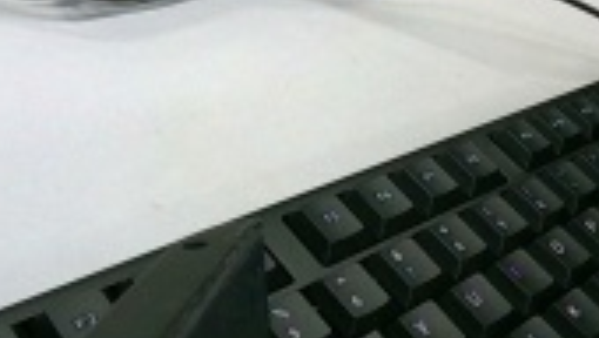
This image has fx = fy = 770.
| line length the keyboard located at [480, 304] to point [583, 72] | 185 mm. |
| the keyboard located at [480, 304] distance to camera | 193 mm. |
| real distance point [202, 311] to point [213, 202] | 155 mm. |
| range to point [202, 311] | 81 mm. |
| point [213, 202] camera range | 235 mm. |
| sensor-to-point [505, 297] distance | 202 mm. |
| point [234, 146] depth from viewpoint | 256 mm. |
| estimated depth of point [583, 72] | 337 mm. |
